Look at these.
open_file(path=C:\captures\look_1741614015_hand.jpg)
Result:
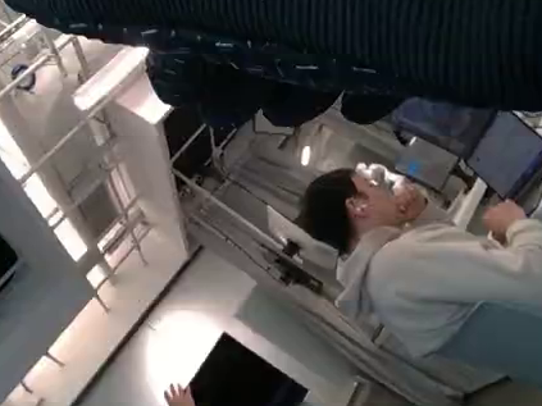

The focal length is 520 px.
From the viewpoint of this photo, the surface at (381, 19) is 6.5 cm away.
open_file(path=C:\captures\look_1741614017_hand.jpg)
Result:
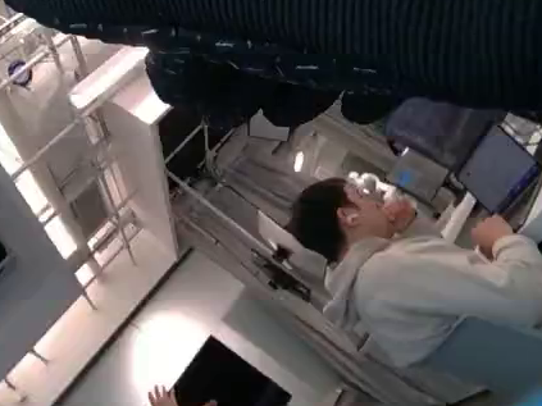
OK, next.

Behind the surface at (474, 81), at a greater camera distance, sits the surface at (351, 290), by 111.0 cm.
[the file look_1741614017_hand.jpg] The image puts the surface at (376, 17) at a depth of 6.3 cm.
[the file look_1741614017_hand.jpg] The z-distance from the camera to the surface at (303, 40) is 6.7 cm.
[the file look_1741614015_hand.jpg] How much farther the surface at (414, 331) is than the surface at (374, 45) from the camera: 105.7 cm.
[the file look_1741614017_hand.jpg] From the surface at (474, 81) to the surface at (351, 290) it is 113.9 cm.
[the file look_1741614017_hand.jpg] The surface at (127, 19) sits 7.6 cm from the camera.
